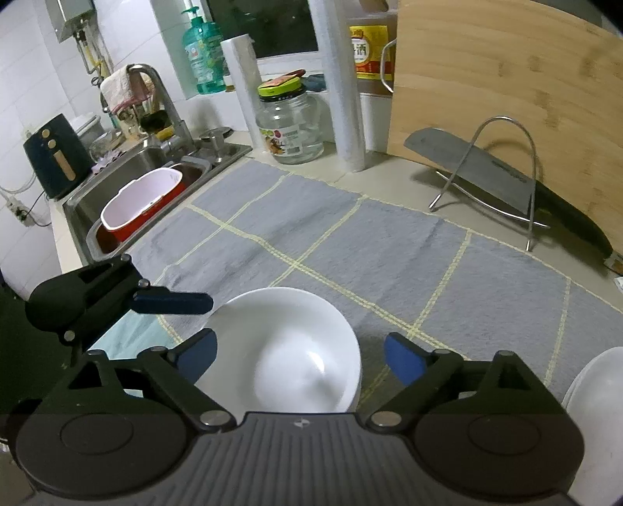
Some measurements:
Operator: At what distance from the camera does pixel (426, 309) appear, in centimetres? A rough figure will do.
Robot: 26
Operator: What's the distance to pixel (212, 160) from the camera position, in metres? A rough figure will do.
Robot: 0.60
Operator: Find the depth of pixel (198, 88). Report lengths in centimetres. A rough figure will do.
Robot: 70
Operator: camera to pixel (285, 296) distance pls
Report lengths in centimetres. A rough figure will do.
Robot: 18
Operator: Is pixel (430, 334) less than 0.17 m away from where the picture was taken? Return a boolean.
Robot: False
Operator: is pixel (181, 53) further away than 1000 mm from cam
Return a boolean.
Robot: False
